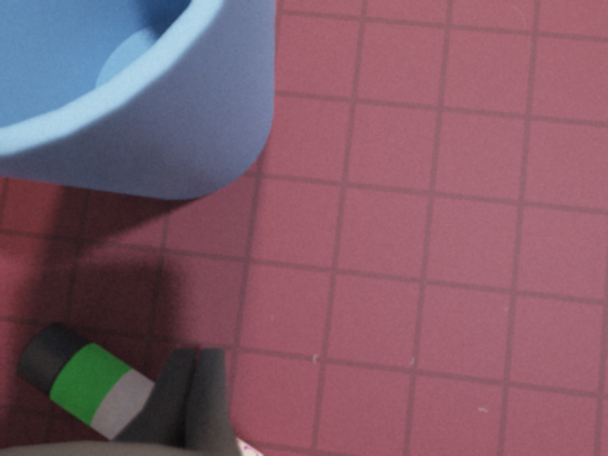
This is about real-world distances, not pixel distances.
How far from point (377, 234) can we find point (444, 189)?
0.023 m

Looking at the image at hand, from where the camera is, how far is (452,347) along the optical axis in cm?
15.9

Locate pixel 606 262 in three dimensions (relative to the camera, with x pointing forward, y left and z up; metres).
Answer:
(0.159, -0.083, -0.009)

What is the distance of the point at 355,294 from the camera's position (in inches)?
6.39

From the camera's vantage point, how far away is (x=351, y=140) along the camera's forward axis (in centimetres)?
16.7

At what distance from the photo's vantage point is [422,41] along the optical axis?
6.67 inches

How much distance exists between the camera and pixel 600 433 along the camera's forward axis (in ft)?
0.507

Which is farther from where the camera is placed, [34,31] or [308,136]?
[308,136]

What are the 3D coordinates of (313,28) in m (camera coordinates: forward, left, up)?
(0.172, -0.003, 0.059)

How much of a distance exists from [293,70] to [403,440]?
0.109 meters

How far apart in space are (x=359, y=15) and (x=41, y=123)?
4.92 inches

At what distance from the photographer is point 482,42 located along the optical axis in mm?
168

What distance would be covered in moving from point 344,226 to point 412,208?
20 mm

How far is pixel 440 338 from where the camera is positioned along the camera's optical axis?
0.160 meters

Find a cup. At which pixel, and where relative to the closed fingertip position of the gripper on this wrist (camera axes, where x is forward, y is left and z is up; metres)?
(150, 109), offset (-0.057, -0.004, 0.051)

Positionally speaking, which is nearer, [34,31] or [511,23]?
[34,31]

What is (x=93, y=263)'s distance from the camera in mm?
168

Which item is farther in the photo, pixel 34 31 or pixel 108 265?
pixel 108 265
